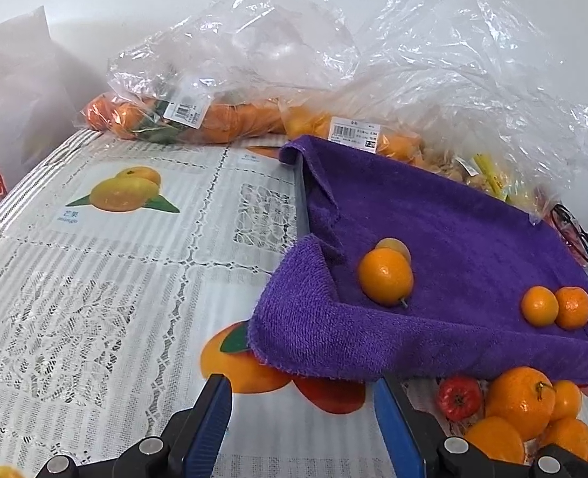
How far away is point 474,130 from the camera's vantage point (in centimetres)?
33.5

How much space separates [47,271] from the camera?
156 mm

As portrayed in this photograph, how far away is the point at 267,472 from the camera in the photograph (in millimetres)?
106

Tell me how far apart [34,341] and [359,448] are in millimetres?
165

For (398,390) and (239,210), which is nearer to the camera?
(398,390)

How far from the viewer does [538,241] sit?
330mm

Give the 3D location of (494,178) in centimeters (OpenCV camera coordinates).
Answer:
(25.4, -8.9, 36.7)

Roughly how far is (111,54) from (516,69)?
49.7 centimetres

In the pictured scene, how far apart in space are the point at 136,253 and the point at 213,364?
0.088m

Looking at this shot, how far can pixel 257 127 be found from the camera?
0.354 metres

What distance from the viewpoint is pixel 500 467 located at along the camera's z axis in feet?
0.188

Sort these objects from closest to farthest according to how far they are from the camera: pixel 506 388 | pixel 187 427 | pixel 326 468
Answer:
pixel 187 427 → pixel 326 468 → pixel 506 388

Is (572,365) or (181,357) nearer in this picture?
(181,357)

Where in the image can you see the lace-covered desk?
(94, 311)

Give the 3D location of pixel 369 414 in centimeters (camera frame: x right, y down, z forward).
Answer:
(3.6, 8.2, 13.8)

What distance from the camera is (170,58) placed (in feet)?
0.818

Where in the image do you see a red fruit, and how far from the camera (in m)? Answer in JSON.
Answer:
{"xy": [458, 397], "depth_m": 0.136}

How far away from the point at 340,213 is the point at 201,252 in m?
0.116

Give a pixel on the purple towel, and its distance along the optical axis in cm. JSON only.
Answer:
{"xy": [444, 268], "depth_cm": 24.2}

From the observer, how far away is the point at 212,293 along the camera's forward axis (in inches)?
6.86
